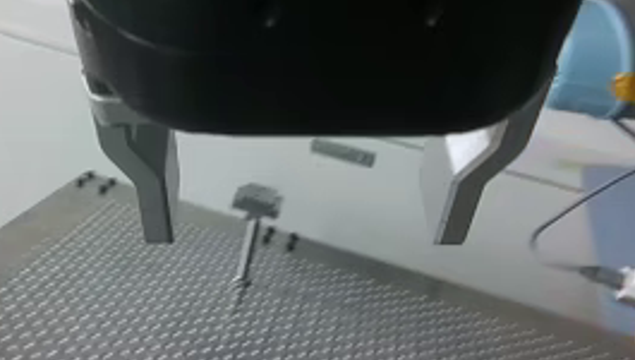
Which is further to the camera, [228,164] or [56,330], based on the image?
[228,164]

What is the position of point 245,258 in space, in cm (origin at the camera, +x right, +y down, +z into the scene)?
(-7.4, 8.0, 74.1)

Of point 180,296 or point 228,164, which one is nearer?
point 180,296

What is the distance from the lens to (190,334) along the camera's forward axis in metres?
0.637

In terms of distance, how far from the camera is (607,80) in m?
0.441

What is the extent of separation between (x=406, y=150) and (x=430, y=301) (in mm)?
530

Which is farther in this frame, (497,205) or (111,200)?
(497,205)

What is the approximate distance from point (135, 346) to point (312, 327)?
181mm

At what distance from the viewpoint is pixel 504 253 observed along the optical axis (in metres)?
1.341

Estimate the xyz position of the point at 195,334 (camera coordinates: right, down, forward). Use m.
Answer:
(-0.109, 0.138, 0.639)

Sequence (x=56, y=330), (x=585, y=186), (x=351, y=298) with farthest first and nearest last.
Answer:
(x=585, y=186)
(x=351, y=298)
(x=56, y=330)

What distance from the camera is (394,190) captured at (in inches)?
52.68

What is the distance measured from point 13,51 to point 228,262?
0.776 m

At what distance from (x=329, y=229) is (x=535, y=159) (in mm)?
382

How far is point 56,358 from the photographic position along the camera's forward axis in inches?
21.94

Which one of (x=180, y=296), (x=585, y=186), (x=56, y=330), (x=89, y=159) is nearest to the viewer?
(x=56, y=330)

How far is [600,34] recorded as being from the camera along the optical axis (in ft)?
1.437

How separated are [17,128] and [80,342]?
896 millimetres

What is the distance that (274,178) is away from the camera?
4.482 feet

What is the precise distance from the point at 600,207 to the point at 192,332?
2.717 ft

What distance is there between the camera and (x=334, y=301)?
76.3cm

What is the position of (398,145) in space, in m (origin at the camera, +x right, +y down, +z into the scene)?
(0.144, -0.062, 1.314)

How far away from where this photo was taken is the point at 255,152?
135.7 cm
